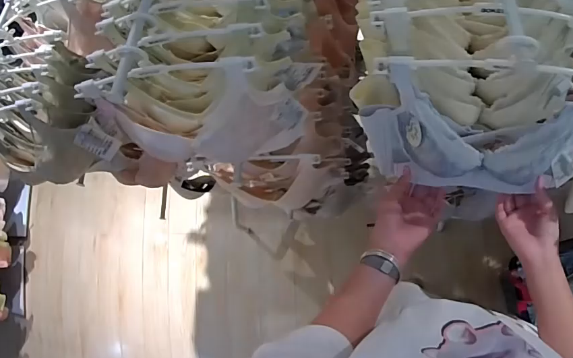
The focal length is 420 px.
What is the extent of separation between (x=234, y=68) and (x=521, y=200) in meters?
0.45

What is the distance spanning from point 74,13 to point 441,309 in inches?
29.87

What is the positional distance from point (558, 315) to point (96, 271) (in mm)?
1931

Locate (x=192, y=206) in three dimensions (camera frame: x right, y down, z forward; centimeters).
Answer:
(-40.9, 12.0, 175.6)

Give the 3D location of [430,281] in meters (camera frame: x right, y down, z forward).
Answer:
(0.512, 0.382, 1.420)

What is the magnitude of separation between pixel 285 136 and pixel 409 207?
8.40 inches

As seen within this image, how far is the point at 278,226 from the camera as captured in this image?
5.373 ft

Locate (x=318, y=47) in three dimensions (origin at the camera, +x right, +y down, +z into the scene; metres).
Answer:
(0.066, -0.299, 0.913)

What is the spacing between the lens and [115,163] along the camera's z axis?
76.1 centimetres

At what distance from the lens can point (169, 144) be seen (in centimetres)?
55.5

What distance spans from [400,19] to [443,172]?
0.21m

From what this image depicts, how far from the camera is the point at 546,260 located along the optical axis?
1.550 feet

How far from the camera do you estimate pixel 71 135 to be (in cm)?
64.8

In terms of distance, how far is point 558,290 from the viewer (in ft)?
1.47

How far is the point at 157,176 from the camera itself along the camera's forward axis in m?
1.05

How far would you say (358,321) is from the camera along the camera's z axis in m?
0.51

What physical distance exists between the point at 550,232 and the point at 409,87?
0.30 m

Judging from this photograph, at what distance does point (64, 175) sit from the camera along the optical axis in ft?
2.30
